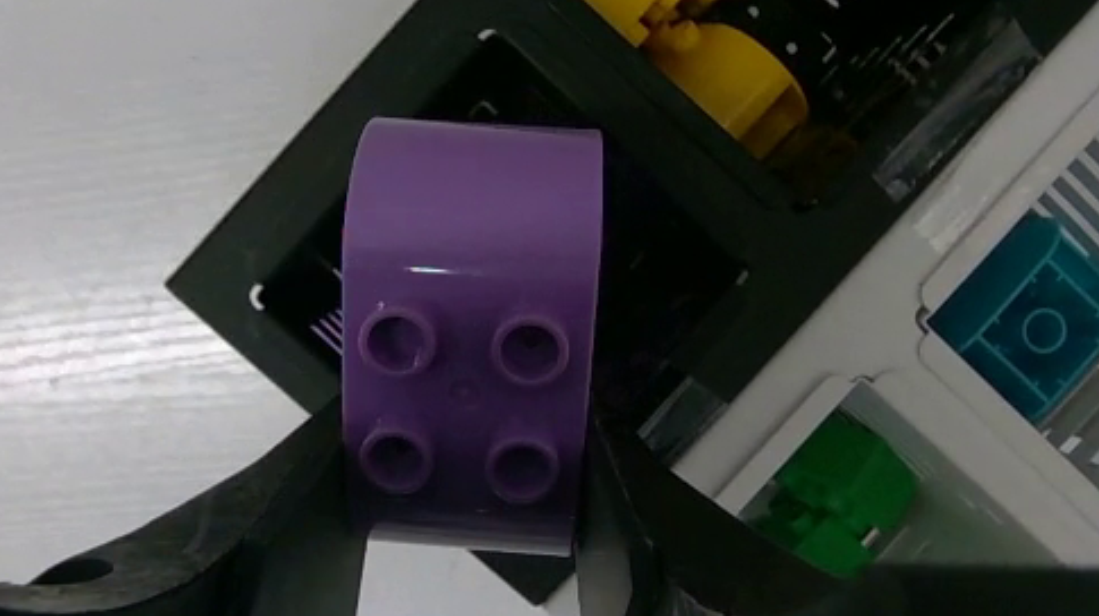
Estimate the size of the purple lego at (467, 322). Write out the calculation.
True span ≈ 6.1 cm
Opposite edges: (453, 543), (480, 124)
Apparent span = sqrt((480 - 453)^2 + (543 - 124)^2) = 420 px
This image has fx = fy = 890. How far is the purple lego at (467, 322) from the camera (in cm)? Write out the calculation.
Depth = focal length * true span / apparent span = 890 * 6.1 / 420 = 12.9 cm
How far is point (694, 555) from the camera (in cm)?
7.9
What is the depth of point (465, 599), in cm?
32.4
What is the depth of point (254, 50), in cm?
30.7
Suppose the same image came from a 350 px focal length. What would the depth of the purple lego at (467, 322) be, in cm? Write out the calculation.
Depth = focal length * true span / apparent span = 350 * 6.1 / 420 = 5.1 cm
